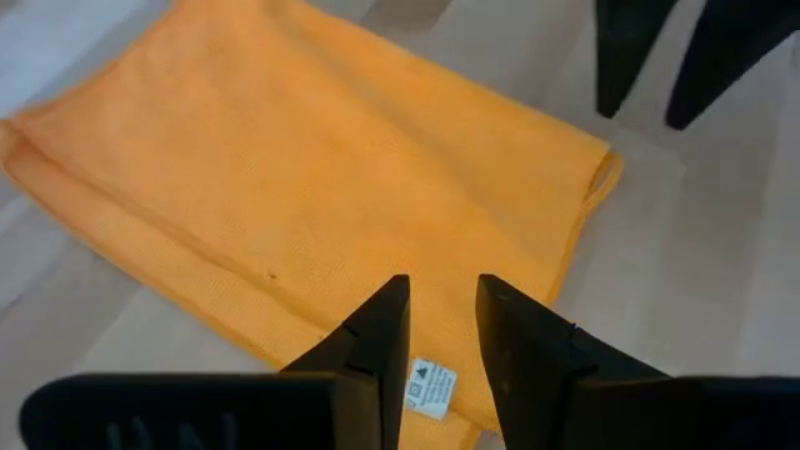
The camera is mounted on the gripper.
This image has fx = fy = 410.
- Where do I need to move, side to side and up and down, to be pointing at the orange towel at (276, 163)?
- Just 8.2 cm left and 1.2 cm up.
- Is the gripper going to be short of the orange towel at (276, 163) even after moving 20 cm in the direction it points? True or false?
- false
